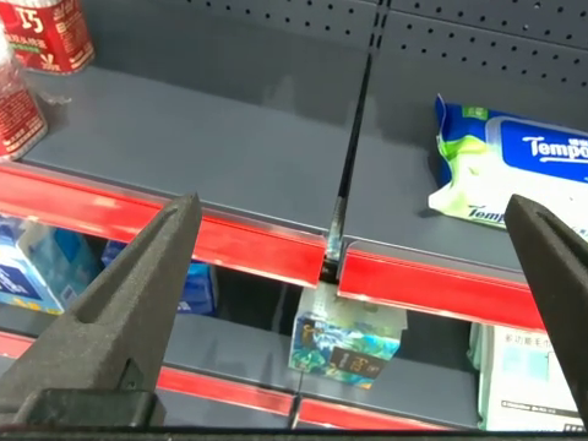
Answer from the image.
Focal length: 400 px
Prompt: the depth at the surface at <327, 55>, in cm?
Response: It's about 47.6 cm away.

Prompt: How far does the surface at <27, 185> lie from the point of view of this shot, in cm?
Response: Around 32.1 cm.

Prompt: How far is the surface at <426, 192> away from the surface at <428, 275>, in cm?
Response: 8.2 cm

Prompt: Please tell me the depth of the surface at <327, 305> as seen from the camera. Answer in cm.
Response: The camera is 51.8 cm from the surface at <327, 305>.

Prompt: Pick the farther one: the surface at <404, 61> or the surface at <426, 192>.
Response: That's the surface at <404, 61>.

